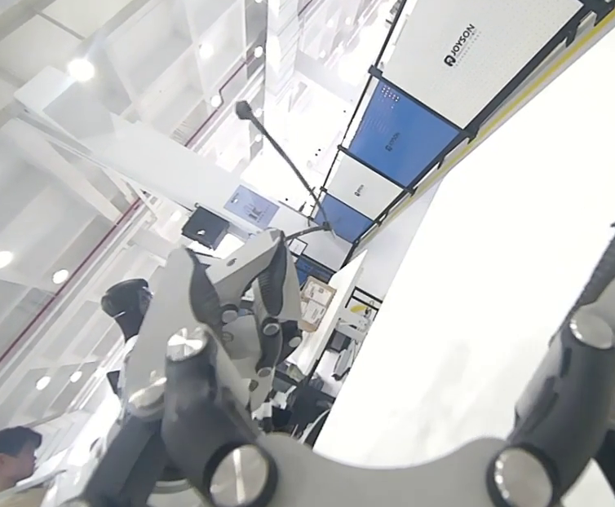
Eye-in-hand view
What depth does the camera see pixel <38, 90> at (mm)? 3746 mm.
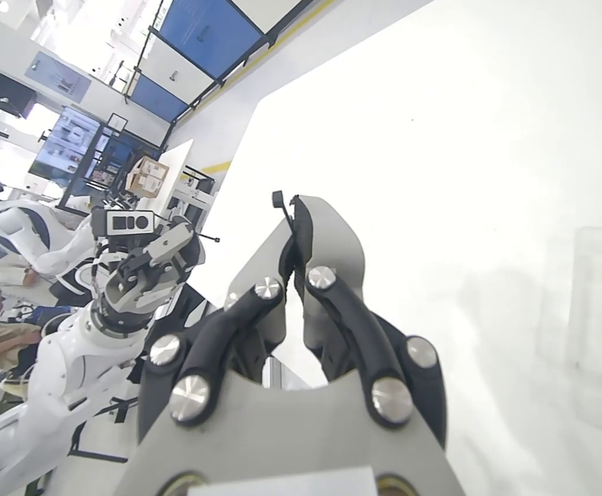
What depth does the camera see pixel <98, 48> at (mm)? 3710 mm.
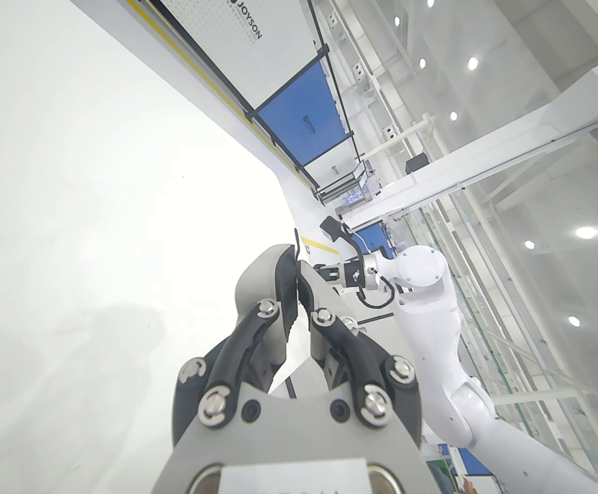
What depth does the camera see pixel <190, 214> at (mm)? 311 mm.
